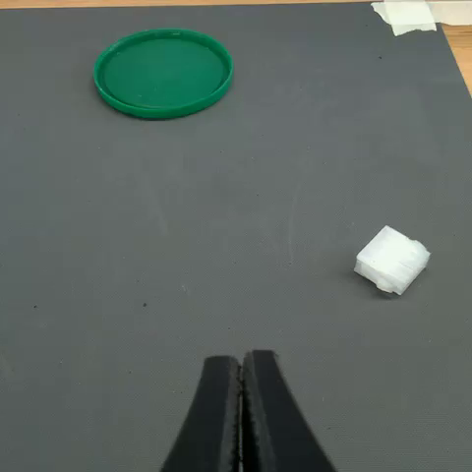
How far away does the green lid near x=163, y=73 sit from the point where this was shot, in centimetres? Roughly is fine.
39cm or so.
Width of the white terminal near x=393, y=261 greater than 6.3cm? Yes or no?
no
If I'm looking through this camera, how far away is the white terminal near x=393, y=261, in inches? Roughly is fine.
I'd say 11in.
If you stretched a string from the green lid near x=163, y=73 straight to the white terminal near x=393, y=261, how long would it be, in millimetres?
They're about 199mm apart.
